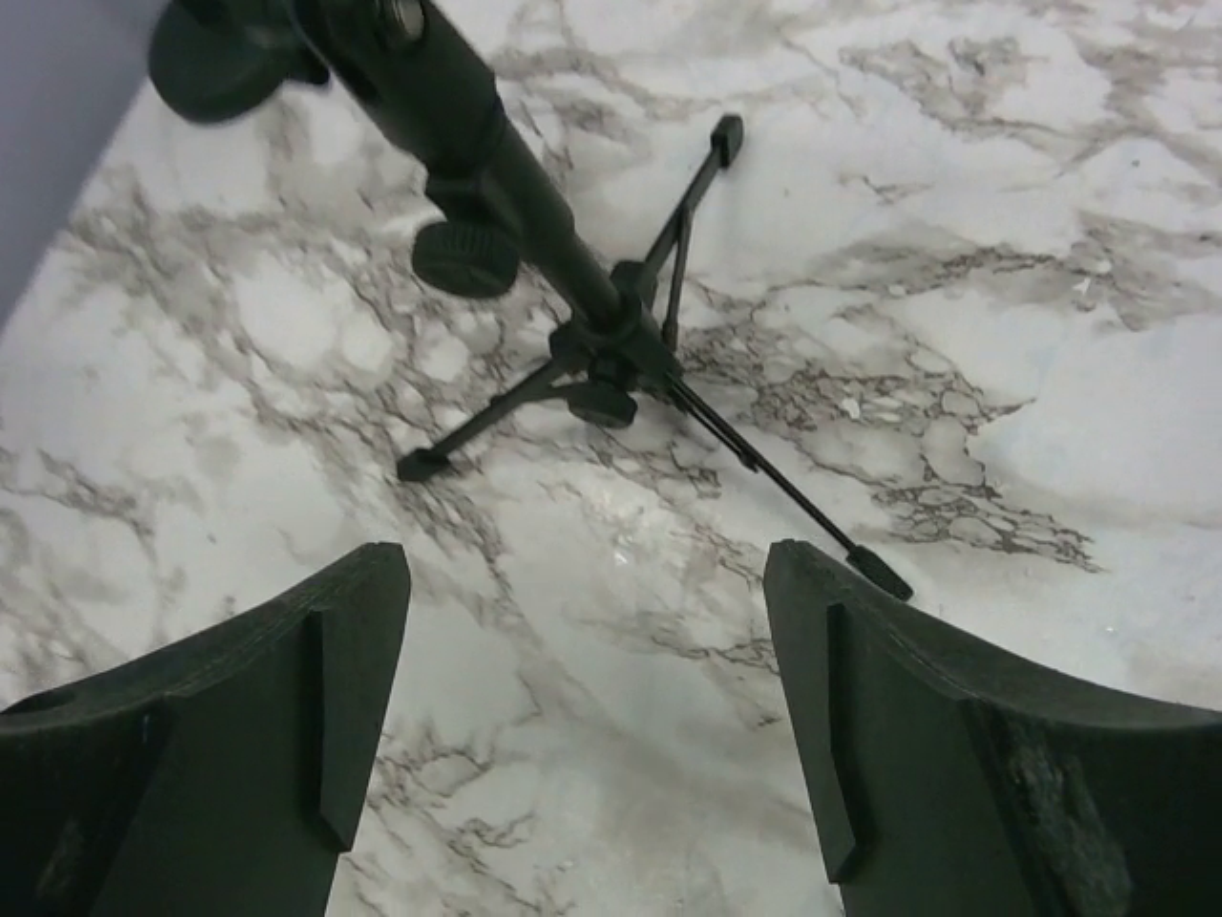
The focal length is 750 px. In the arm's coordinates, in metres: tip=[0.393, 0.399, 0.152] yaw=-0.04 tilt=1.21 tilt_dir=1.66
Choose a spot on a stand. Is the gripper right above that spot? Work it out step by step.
Stand: pixel (396, 52)
Going straight down, the gripper lands at: (715, 626)
Gap right in the picture ≈ -0.010 m
Gap up in the picture ≈ 0.072 m
Picture right, in the arm's axes = (cos(yaw), sin(yaw)) = (cos(-0.04), sin(-0.04)) = (0.999, -0.040)
Picture up, in the arm's axes = (-sin(yaw), cos(yaw)) = (0.040, 0.999)
Move = gap right × picture right + gap up × picture up = -0.010 × (0.999, -0.040) + 0.072 × (0.040, 0.999) = (-0.007, 0.072) m
Target = tip + move = (0.393, 0.399) + (-0.007, 0.072) = (0.386, 0.471) m
Distance to move = √((-0.007)² + 0.072²) = 0.072 m
Lined up (within 0.02 m)? 0.072 ≥ 0.02, so no
